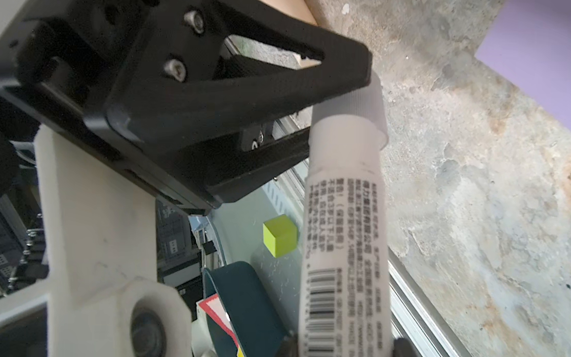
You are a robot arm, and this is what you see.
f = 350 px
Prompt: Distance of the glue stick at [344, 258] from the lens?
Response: The glue stick at [344, 258] sits about 0.087 metres away.

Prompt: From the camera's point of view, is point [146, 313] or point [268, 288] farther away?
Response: My answer is point [268, 288].

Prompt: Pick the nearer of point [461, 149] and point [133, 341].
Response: Point [133, 341] is the nearer one.

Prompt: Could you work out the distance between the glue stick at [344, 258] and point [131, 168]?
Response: They're about 0.091 metres apart.

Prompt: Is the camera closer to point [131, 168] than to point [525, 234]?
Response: Yes

